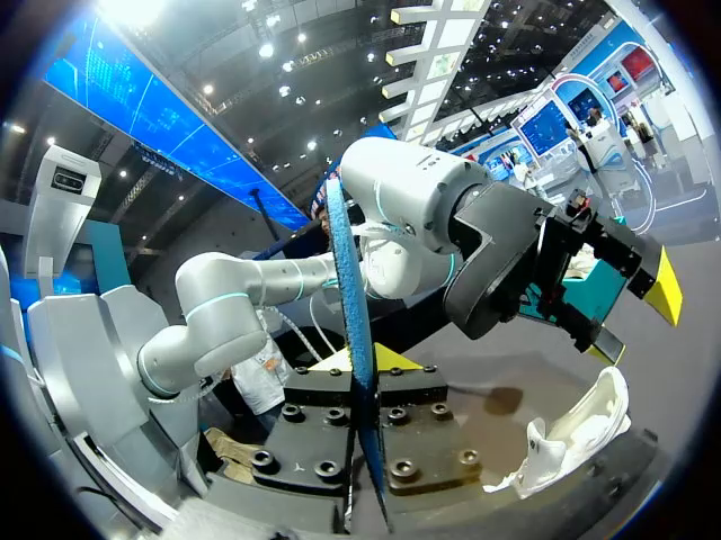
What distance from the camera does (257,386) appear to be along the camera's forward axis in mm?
1111

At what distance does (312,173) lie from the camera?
6.65 m

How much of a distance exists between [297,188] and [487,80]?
7132 millimetres

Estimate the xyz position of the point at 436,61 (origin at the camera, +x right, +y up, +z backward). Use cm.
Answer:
(188.8, 529.3, -452.2)

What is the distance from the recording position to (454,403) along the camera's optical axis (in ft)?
1.54

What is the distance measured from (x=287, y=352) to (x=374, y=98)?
6205 mm

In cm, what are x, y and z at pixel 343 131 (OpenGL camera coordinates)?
(-63.1, 356.8, -593.8)

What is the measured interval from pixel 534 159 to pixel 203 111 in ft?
29.31

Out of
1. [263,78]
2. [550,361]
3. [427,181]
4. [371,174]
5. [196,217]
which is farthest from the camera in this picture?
[196,217]

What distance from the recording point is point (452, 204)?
0.18 m

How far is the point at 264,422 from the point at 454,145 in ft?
27.19

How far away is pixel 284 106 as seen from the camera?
4.33m

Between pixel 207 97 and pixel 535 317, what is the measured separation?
17.920ft

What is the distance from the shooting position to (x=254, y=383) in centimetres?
111.1

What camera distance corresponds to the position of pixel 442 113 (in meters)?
6.28

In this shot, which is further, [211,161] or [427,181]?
[211,161]

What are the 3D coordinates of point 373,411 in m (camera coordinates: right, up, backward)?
(0.003, -0.062, -0.084)

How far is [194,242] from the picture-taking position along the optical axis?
5483mm

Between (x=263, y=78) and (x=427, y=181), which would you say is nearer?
(x=427, y=181)

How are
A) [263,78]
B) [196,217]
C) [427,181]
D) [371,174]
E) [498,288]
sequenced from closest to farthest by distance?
[498,288] < [427,181] < [371,174] < [263,78] < [196,217]

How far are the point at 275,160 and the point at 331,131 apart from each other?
5.591ft

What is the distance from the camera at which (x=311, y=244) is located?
9.035ft

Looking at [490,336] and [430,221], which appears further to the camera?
[490,336]
